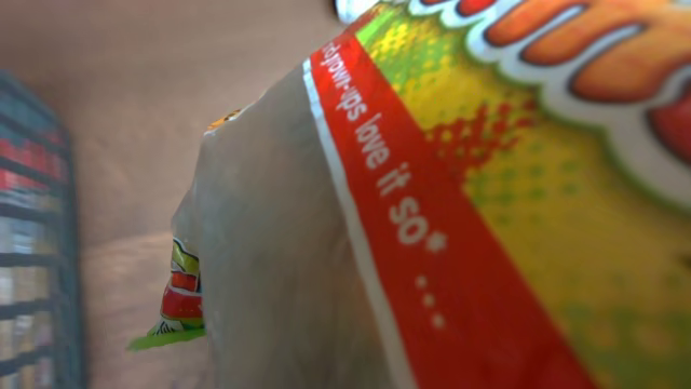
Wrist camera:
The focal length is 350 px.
Please report the distance between the lens and the spot at [99, 54]. Answer: 405 millimetres
which of the spot at [87, 189] and the spot at [34, 136] does the camera see from farther away Answer: the spot at [87, 189]
distance from camera to the spot at [52, 31]? Answer: 400 millimetres
I want to know how far the spot at [171, 238] is from the camera. Answer: 392 millimetres
